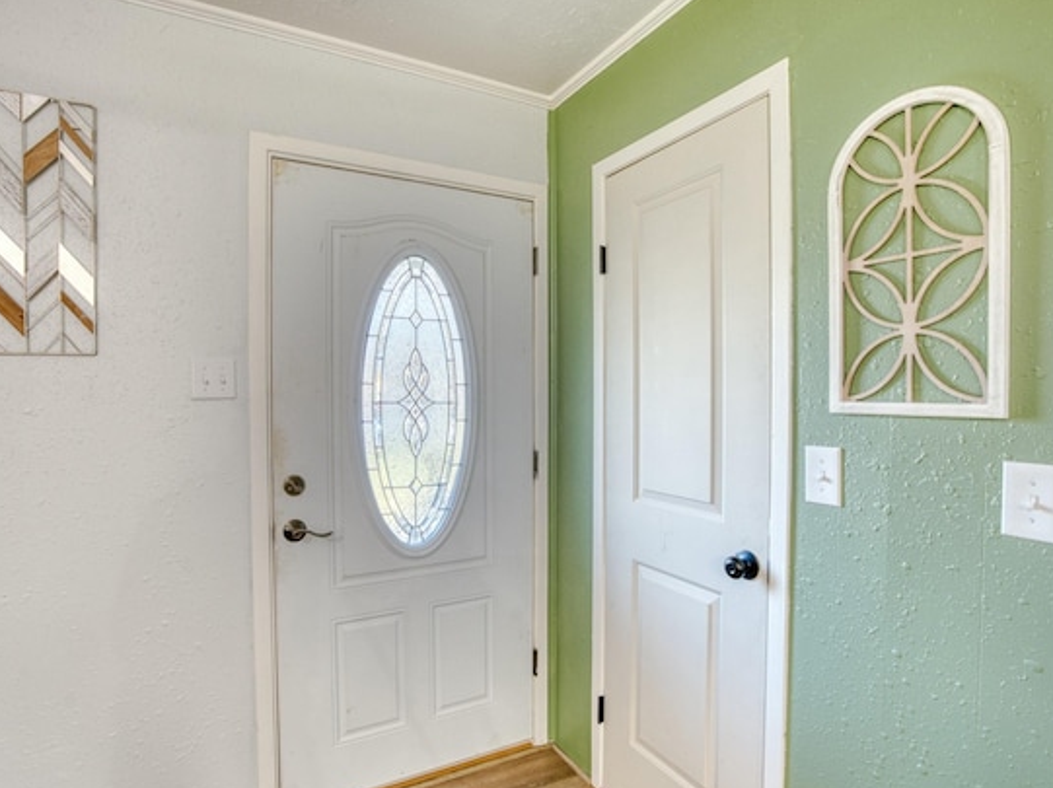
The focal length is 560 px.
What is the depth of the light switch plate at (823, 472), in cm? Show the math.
Edge pixels: (823, 446), (823, 505)
True size ≈ 12.4 cm
Apparent size = 505 - 446 = 59 px
Distance = focal length * true size / apparent size = 560 * 12.4 / 59 = 117.7 cm
